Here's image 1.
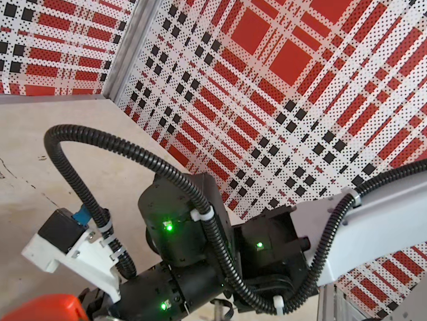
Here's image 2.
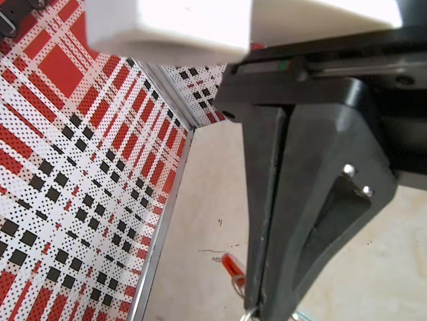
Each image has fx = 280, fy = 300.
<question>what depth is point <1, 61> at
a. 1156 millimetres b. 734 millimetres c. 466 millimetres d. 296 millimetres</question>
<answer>c</answer>
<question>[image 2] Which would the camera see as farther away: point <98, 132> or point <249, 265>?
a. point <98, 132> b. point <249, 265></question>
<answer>a</answer>
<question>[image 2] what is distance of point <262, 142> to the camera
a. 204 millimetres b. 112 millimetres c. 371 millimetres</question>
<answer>b</answer>
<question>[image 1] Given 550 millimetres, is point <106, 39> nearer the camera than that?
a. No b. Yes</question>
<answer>a</answer>
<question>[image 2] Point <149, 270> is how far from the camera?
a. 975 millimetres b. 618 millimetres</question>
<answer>b</answer>
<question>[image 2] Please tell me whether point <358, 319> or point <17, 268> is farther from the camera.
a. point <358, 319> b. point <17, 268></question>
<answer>b</answer>
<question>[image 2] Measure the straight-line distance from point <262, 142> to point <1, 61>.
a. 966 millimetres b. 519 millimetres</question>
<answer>b</answer>
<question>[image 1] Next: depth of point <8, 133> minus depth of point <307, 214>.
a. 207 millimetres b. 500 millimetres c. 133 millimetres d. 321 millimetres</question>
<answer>a</answer>
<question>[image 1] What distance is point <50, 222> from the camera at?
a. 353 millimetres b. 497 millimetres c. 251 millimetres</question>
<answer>c</answer>
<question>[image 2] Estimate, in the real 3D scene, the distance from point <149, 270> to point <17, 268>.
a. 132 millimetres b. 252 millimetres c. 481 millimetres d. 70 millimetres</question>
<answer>b</answer>
